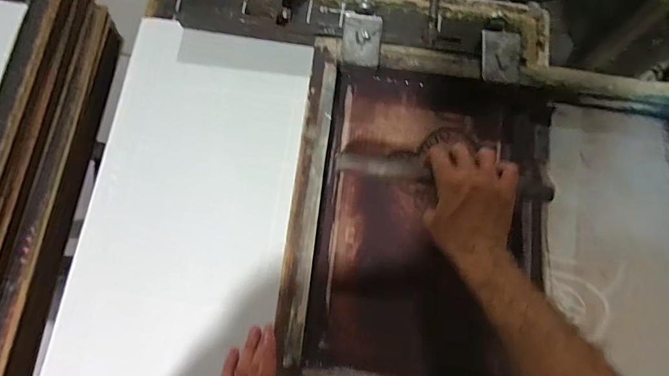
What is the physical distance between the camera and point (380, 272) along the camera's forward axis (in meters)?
0.51

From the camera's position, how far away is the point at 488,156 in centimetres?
42.8

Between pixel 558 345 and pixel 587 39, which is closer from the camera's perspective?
pixel 558 345

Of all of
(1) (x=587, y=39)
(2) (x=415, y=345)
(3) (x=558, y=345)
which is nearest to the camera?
(3) (x=558, y=345)

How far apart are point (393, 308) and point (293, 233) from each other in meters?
0.16

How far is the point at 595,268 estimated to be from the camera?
520 millimetres

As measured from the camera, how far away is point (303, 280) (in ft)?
1.54

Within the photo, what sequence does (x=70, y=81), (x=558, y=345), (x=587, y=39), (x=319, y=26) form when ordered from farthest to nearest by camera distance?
(x=587, y=39) → (x=70, y=81) → (x=319, y=26) → (x=558, y=345)

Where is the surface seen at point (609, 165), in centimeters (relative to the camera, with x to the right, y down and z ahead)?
(38.5, -3.2, 53.4)

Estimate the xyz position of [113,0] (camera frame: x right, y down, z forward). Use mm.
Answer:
(-804, -681, 1417)

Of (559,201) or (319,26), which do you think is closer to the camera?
(559,201)

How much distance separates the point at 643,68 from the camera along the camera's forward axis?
1202 millimetres

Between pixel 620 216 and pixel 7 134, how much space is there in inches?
35.69

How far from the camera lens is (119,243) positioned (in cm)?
51.9

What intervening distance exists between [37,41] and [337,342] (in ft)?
2.19

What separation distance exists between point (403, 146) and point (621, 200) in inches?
12.11

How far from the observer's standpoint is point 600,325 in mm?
500

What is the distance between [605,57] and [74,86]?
4.183 ft

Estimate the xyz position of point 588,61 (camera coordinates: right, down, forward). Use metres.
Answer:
(0.748, -0.374, 1.125)

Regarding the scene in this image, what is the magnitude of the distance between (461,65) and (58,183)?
68.6 centimetres

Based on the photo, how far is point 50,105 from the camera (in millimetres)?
663

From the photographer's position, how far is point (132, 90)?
557 millimetres

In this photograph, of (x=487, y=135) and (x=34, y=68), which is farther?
(x=34, y=68)
